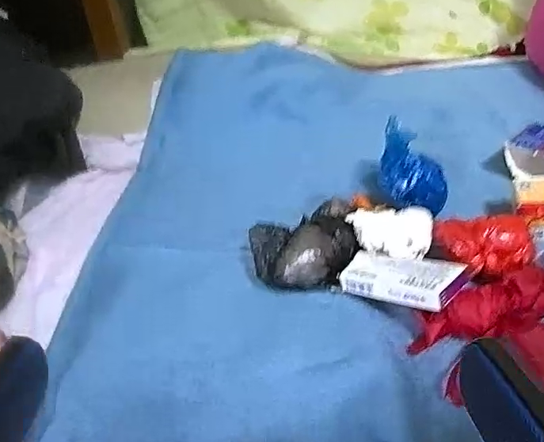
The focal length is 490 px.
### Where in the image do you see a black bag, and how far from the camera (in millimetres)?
[303, 249], 416 millimetres

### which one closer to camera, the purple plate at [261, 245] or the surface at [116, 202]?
Can't see any purple plate.

